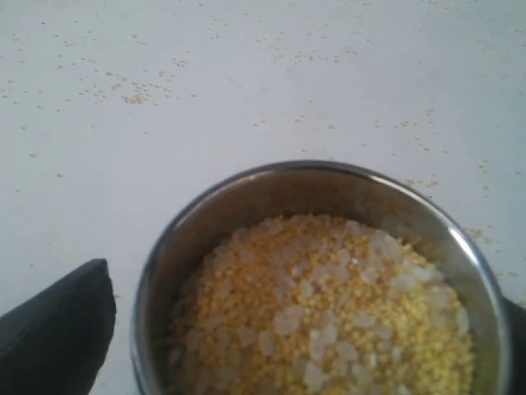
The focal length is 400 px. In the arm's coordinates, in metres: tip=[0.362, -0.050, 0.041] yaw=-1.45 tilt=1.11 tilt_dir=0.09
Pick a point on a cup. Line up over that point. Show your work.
Cup: at (247, 185)
Where the gripper would land: (267, 287)
Offset right in the image ~ -0.008 m
Offset up in the image ~ 0.004 m
Image right, in the arm's axes = (cos(yaw), sin(yaw)) = (cos(-1.45), sin(-1.45)) = (0.121, -0.993)
Image up, in the arm's axes = (-sin(yaw), cos(yaw)) = (0.993, 0.121)
Move = offset right * image right + offset up * image up = -0.008 * (0.121, -0.993) + 0.004 * (0.993, 0.121) = (0.003, 0.008) m
Target = tip + move = (0.362, -0.050) + (0.003, 0.008) = (0.365, -0.042) m
Length of the move = sqrt(0.003**2 + 0.008**2) = 0.009 m
Lined up to begin with (within 0.02 m)? 0.009 < 0.02, so yes
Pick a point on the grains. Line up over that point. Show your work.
Grains: at (329, 313)
Where the gripper would land: (267, 287)
Offset right in the image ~ 0.010 m
Offset up in the image ~ -0.022 m
Image right, in the arm's axes = (cos(yaw), sin(yaw)) = (cos(-1.45), sin(-1.45)) = (0.121, -0.993)
Image up, in the arm's axes = (-sin(yaw), cos(yaw)) = (0.993, 0.121)
Move = offset right * image right + offset up * image up = 0.010 * (0.121, -0.993) + (-0.022) * (0.993, 0.121) = (-0.021, -0.013) m
Target = tip + move = (0.362, -0.050) + (-0.021, -0.013) = (0.341, -0.063) m
Length of the move = sqrt((-0.021)**2 + (-0.013)**2) = 0.025 m
Lined up to begin with (within 0.02 m)? 0.025 >= 0.02, so no
